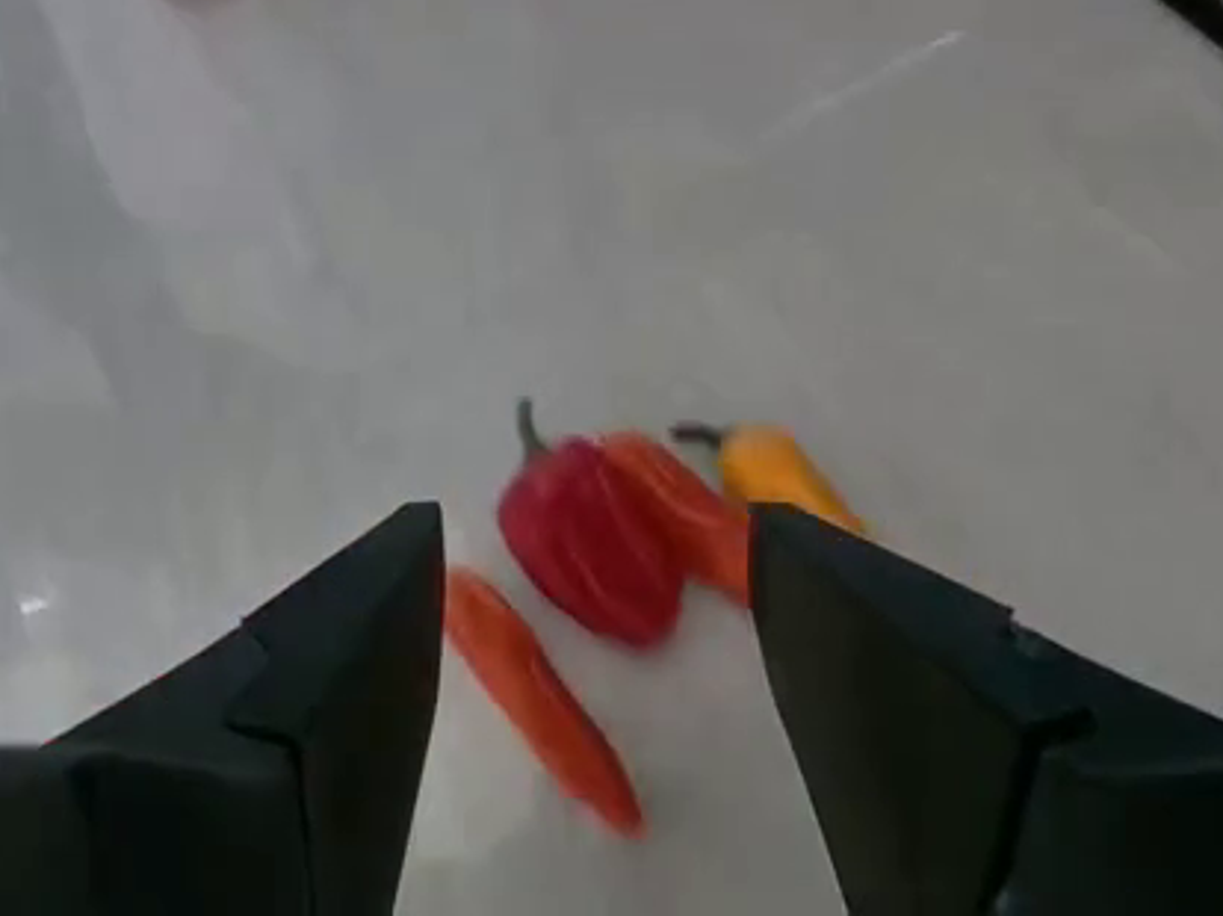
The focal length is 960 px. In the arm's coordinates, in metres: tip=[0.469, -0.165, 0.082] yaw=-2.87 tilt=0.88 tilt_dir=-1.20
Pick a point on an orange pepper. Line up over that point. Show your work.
Orange pepper: pixel (775, 471)
Going straight down, the gripper lands at: (623, 702)
Gap right in the picture ≈ 0.031 m
Gap up in the picture ≈ 0.038 m
Picture right, in the arm's axes = (cos(yaw), sin(yaw)) = (cos(-2.87), sin(-2.87)) = (-0.963, -0.268)
Picture up, in the arm's axes = (-sin(yaw), cos(yaw)) = (0.268, -0.963)
Move = gap right × picture right + gap up × picture up = 0.031 × (-0.963, -0.268) + 0.038 × (0.268, -0.963) = (-0.020, -0.045) m
New position = tip + move = (0.469, -0.165) + (-0.020, -0.045) = (0.449, -0.210) m
Length of the move = √((-0.020)² + (-0.045)²) = 0.049 m
Lined up before moving (within 0.02 m)? 0.049 ≥ 0.02, so no
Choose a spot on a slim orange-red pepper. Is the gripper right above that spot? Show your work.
Slim orange-red pepper: pixel (542, 695)
Going straight down, the gripper lands at: (623, 702)
Gap right in the picture ≈ -0.014 m
Gap up in the picture ≈ 0.000 m
Picture right, in the arm's axes = (cos(yaw), sin(yaw)) = (cos(-2.87), sin(-2.87)) = (-0.963, -0.268)
Picture up, in the arm's axes = (-sin(yaw), cos(yaw)) = (0.268, -0.963)
Move = gap right × picture right + gap up × picture up = -0.014 × (-0.963, -0.268) + 0.000 × (0.268, -0.963) = (0.013, 0.004) m
New position = tip + move = (0.469, -0.165) + (0.013, 0.004) = (0.482, -0.161) m
Length of the move = √(0.013² + 0.004²) = 0.014 m
Lined up (within 0.02 m)? 0.014 < 0.02, so yes
